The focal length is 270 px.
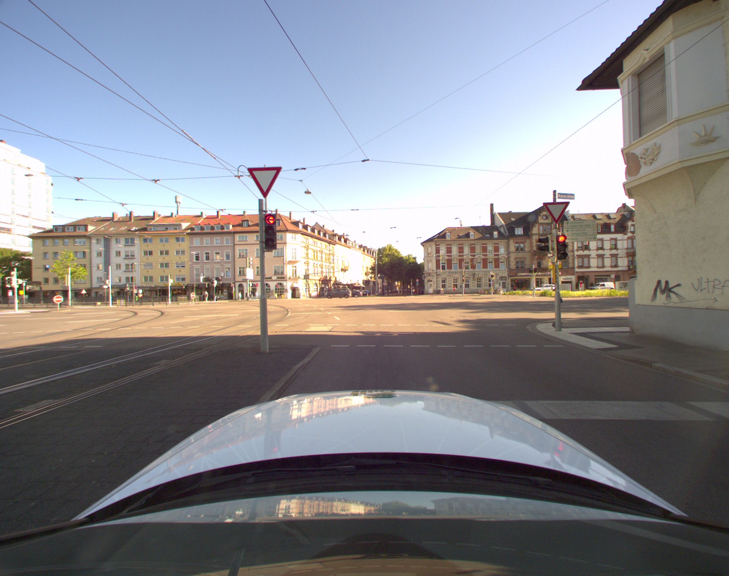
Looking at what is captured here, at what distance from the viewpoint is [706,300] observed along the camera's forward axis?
599 centimetres

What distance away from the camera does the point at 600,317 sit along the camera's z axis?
12005 millimetres

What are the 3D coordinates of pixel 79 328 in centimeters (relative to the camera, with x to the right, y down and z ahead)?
(-1240, 177, 1165)

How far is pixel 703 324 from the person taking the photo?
19.6ft

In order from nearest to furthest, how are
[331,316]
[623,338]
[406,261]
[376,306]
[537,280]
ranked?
[623,338] → [331,316] → [376,306] → [537,280] → [406,261]

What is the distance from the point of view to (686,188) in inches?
243

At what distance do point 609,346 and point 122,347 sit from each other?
1233 cm

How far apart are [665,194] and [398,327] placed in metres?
7.99

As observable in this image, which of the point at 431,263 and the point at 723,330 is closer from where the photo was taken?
the point at 723,330

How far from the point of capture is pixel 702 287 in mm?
6059

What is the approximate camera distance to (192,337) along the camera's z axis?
838 centimetres

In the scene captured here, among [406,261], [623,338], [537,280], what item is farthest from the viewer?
[406,261]

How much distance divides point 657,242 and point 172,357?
11995mm

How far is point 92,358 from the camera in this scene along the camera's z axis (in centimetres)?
593

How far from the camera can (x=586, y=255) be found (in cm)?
5697

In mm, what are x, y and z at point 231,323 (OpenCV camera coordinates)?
(-5937, 1593, 11770)

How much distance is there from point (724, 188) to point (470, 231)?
5471 cm

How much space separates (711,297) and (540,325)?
455 cm

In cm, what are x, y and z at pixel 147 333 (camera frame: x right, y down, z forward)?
(-785, 163, 964)

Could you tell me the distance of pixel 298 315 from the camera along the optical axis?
14.7 metres

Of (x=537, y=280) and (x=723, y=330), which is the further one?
(x=537, y=280)

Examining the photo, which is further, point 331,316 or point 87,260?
point 87,260

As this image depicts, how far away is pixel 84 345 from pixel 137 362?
3.70 metres
